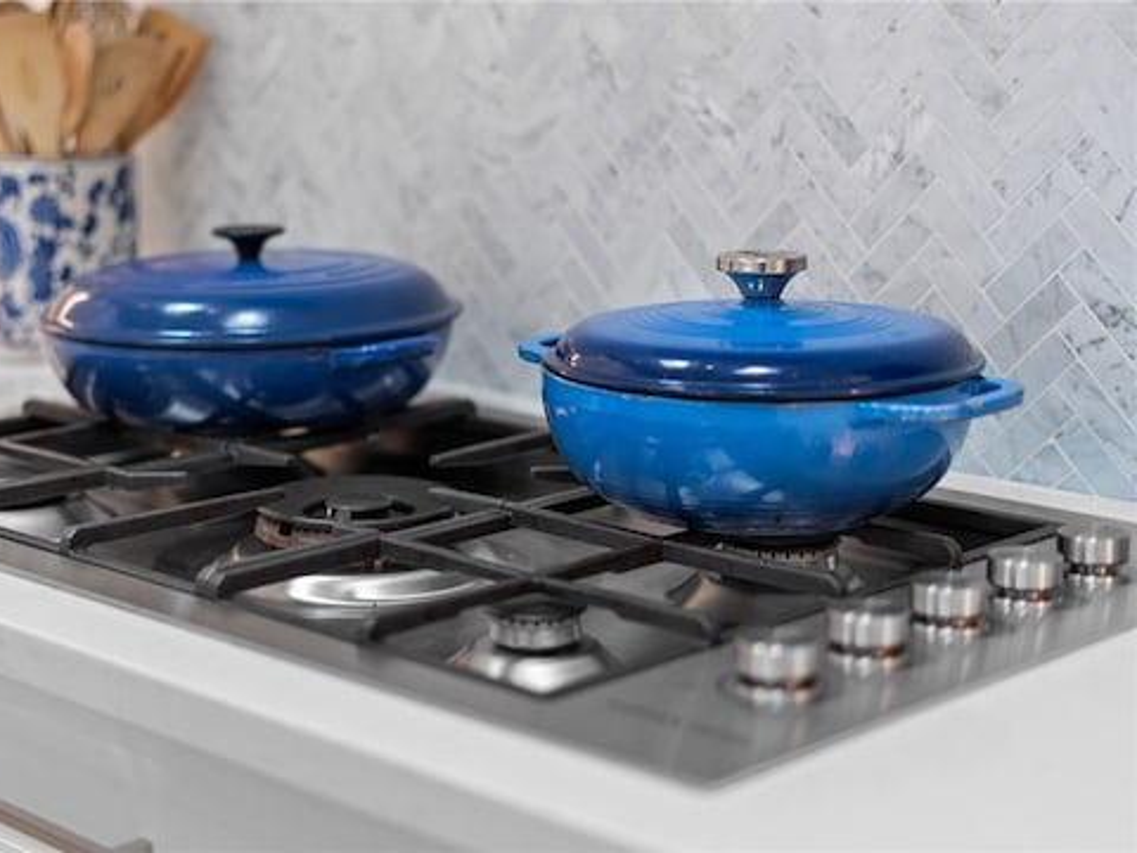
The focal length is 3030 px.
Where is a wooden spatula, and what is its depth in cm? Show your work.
Pixel: (27, 77)
Endpoints: (8, 13), (50, 155)
Apparent size = √((50 - 8)² + (155 - 13)²) = 148 px
Actual size ≈ 12.6 cm
Depth = focal length × actual size / apparent size = 3030 × 12.6 / 148 = 258.0 cm
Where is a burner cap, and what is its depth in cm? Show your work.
Pixel: (347, 508)
Endpoints: (259, 520), (446, 505)
Apparent size = √((446 - 259)² + (520 - 505)²) = 188 px
Actual size ≈ 12.2 cm
Depth = focal length × actual size / apparent size = 3030 × 12.2 / 188 = 196.6 cm
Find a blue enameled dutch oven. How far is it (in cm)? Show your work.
Pixel: (761, 403)
Endpoints: (543, 403), (1017, 403)
Apparent size = 1017 - 543 = 474 px
Actual size ≈ 28.2 cm
Depth = focal length × actual size / apparent size = 3030 × 28.2 / 474 = 180.3 cm
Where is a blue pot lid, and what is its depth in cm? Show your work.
Pixel: (766, 347)
Endpoints: (553, 347), (984, 361)
Apparent size = √((984 - 553)² + (361 - 347)²) = 431 px
Actual size ≈ 25.8 cm
Depth = focal length × actual size / apparent size = 3030 × 25.8 / 431 = 181.4 cm
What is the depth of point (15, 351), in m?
2.64
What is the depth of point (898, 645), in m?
1.65
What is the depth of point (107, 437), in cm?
225.8
